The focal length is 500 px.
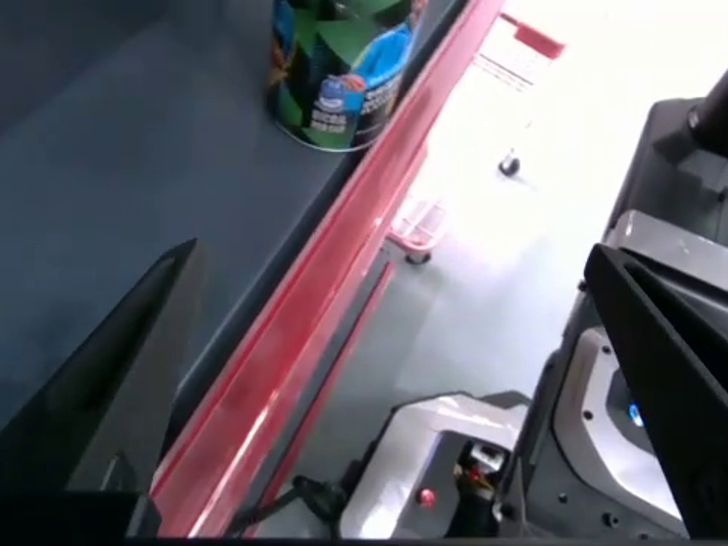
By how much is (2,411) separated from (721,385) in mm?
212

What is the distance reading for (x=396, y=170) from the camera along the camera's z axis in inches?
11.51

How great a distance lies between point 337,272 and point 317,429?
3.058 ft

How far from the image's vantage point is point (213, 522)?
0.625 feet

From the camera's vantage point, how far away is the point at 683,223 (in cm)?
46.7

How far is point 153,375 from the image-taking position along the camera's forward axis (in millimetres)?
97

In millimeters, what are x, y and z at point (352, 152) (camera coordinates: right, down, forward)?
(-7, -63, 265)

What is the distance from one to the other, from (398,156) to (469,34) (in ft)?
0.456

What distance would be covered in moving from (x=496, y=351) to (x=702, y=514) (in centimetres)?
127.5

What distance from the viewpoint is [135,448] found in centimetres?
8.9

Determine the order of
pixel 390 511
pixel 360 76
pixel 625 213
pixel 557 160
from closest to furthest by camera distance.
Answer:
pixel 360 76, pixel 625 213, pixel 390 511, pixel 557 160

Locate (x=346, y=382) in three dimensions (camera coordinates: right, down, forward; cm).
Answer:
(-4.3, 25.9, 116.6)

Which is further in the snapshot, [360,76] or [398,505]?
[398,505]

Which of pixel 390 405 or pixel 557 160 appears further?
pixel 557 160

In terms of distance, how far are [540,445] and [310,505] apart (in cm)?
68.1

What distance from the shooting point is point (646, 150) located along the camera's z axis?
52.2 centimetres

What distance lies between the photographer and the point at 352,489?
2.996 feet

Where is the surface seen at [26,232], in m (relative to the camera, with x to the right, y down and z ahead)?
(-0.142, -0.017, 0.207)

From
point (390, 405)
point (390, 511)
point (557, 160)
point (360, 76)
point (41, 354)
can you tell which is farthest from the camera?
point (557, 160)

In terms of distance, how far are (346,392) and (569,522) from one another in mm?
846

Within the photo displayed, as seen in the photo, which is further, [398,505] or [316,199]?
[398,505]

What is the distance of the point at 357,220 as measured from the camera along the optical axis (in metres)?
0.259

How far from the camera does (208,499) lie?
18.5cm
